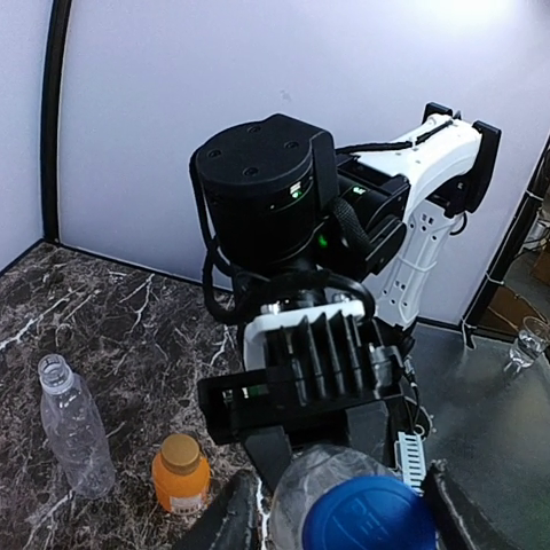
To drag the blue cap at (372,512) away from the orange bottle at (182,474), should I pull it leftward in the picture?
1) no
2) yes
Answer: 1) no
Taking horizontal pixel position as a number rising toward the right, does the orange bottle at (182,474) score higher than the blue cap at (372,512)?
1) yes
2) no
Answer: 2) no
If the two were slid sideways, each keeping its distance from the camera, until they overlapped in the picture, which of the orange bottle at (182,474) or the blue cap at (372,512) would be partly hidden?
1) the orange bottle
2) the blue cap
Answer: 1) the orange bottle
